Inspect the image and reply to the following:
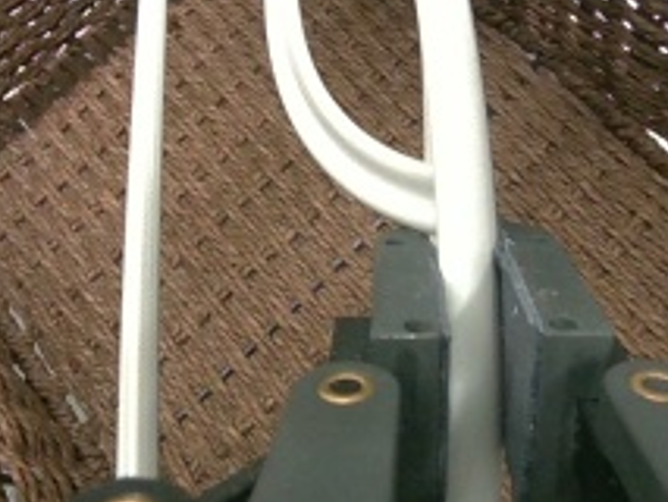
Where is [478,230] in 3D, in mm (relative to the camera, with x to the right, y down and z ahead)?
(22, -3, 101)

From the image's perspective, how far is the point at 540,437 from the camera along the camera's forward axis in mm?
78

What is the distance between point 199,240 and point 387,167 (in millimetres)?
193

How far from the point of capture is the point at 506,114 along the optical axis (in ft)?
0.928

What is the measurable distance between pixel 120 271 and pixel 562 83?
0.207 metres

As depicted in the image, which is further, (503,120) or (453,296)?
(503,120)

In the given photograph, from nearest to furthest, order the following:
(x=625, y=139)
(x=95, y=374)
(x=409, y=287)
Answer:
1. (x=409, y=287)
2. (x=625, y=139)
3. (x=95, y=374)

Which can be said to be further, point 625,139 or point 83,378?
point 83,378

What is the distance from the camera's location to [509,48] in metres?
0.293

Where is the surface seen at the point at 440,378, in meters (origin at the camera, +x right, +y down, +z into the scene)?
(0.013, 0.015, 0.080)

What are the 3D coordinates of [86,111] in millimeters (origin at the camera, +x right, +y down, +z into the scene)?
(-119, -68, 342)

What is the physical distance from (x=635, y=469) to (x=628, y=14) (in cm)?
19.6

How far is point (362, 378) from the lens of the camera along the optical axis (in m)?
0.074

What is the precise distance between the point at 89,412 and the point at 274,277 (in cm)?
9.2

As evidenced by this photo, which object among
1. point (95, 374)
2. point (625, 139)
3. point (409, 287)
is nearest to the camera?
point (409, 287)

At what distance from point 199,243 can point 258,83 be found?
0.265ft

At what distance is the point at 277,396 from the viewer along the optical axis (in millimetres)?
270

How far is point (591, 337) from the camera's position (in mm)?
75

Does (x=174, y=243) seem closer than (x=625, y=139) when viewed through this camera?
No

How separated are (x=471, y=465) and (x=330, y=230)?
0.658ft

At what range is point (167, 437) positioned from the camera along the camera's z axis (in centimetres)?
27.6

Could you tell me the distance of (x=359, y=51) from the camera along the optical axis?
1.020 ft

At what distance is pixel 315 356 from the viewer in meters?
0.271
